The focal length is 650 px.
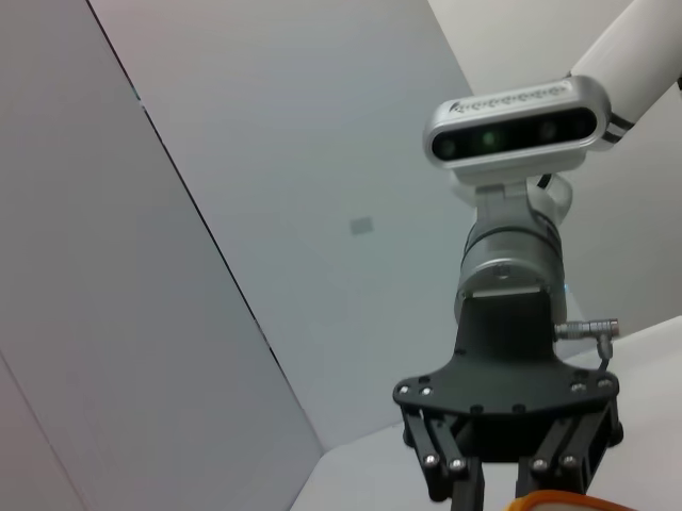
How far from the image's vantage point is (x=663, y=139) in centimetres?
86.2

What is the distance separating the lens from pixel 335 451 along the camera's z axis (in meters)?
0.892

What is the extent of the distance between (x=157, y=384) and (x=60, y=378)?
12.3 cm

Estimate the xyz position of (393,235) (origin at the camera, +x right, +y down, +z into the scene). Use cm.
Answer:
(7.9, -3.0, 84.8)

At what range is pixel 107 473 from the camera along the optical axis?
568 millimetres

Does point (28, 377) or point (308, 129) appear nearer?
point (28, 377)

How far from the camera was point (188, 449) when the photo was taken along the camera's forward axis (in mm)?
673

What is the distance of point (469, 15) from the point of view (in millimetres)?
859

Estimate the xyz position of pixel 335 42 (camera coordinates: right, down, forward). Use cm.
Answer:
(0.2, -27.7, 83.2)

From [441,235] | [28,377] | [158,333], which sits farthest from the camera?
[441,235]

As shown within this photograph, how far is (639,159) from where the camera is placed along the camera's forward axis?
0.873 m

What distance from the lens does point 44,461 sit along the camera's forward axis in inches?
20.33

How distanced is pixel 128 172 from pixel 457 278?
432mm

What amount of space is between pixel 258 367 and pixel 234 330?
6.0 centimetres

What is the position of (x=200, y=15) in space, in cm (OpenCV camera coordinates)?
(-17.7, -32.5, 87.1)

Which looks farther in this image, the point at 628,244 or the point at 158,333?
the point at 628,244

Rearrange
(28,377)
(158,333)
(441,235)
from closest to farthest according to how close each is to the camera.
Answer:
(28,377), (158,333), (441,235)

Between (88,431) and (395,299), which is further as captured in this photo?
(395,299)

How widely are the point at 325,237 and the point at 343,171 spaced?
9.2cm

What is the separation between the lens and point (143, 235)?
76.8 cm

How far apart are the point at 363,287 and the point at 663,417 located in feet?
1.321

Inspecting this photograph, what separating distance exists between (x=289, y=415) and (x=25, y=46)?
55.1 centimetres

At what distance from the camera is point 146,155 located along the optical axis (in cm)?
85.3
